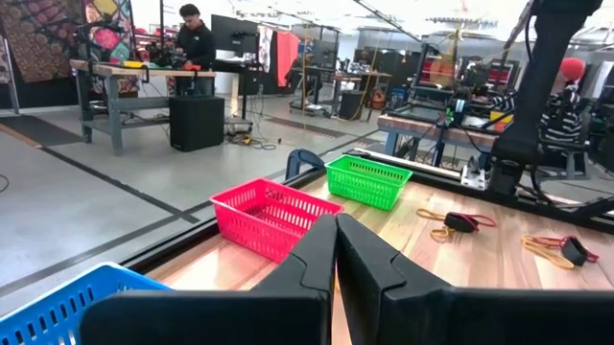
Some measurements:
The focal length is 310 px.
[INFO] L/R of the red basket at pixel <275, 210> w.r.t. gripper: left
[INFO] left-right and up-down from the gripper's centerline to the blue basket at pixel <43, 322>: 0.20 m to the left, 0.12 m down
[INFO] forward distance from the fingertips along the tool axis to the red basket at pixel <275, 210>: 0.34 m
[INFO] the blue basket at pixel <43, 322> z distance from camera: 0.22 m
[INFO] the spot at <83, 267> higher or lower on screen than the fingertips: lower
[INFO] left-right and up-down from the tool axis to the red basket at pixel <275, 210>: 0.06 m to the left, 0.16 m down
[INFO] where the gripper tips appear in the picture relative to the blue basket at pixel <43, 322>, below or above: above
